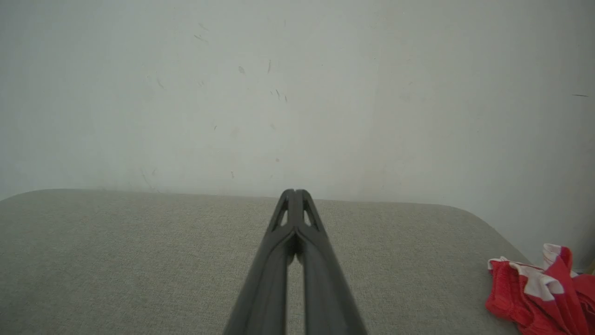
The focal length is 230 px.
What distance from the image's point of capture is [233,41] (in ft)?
1.582

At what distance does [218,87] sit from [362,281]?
482 mm

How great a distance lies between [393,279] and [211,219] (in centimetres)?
30.3

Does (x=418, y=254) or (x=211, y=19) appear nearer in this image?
(x=418, y=254)

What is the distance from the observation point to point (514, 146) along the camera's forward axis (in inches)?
20.75

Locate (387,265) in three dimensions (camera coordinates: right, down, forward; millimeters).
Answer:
(127, 136, 314)

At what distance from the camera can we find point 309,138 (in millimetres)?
567

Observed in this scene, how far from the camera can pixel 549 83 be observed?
46.5cm

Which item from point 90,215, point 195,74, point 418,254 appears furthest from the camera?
point 195,74

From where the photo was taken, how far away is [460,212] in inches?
18.98

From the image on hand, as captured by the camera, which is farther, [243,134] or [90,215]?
[243,134]

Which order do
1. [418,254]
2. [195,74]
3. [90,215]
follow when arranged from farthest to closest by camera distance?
[195,74] > [90,215] > [418,254]

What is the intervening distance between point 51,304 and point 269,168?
0.451 metres

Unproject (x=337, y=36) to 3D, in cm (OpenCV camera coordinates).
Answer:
(8.6, -26.8, 46.6)

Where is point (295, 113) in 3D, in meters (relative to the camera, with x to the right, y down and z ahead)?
(-0.001, -0.126, 0.540)

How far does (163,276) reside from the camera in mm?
288

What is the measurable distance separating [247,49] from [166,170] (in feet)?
1.322

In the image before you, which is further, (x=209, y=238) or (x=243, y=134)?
(x=243, y=134)

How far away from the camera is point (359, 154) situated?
577mm

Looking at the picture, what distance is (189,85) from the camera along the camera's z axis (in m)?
0.528

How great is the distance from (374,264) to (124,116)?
25.95 inches

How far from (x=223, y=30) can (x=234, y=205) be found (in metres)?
0.366

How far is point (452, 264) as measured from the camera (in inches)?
12.61
